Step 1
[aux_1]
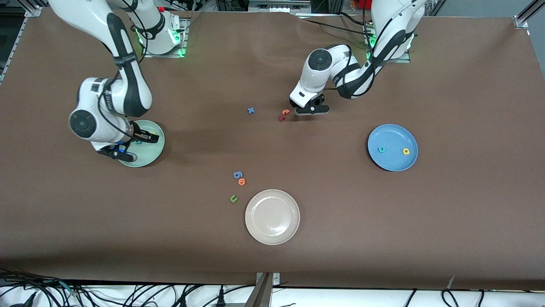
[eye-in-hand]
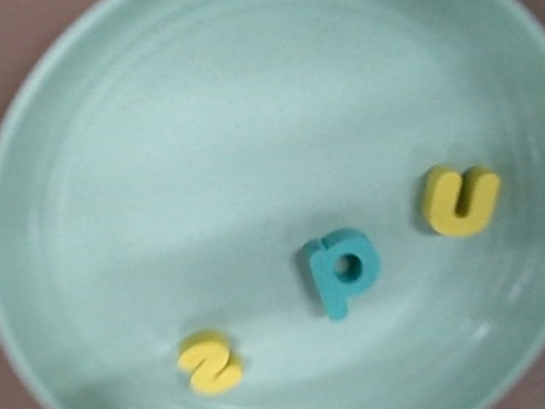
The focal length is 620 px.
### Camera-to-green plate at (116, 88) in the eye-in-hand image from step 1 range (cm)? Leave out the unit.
18.7

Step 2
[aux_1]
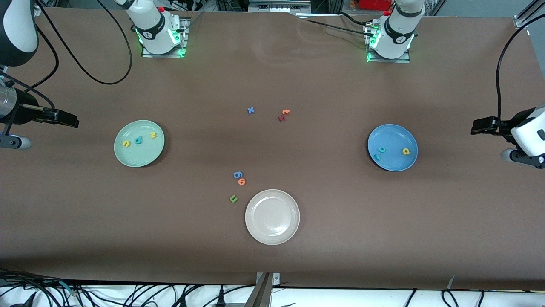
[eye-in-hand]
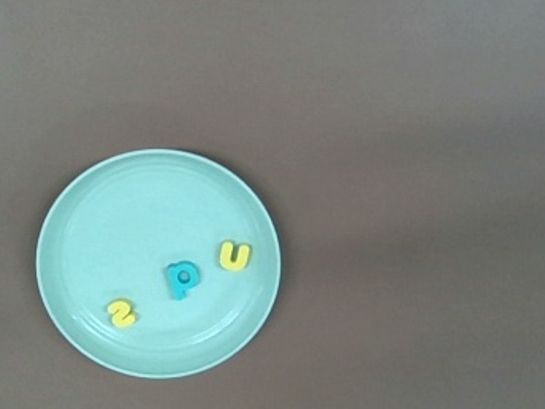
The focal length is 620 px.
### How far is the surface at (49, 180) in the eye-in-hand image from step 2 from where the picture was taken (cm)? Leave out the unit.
48.7

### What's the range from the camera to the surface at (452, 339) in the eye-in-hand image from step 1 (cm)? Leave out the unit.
24.0

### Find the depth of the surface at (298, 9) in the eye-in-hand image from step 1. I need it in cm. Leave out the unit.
18.9

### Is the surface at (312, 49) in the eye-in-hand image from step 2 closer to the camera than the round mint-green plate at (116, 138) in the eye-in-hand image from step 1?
No.

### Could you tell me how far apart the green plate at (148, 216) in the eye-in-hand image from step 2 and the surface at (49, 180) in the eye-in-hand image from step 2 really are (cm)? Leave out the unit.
8.4

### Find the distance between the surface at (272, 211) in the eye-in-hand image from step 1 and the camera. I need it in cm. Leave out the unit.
21.4

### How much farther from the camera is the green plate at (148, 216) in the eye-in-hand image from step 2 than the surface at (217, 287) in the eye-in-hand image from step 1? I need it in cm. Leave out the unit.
28.1

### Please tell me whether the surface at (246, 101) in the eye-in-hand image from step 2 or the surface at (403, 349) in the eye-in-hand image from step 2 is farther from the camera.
surface at (403, 349) in the eye-in-hand image from step 2

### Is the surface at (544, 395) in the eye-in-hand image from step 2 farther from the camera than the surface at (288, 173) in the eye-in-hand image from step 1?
Yes.

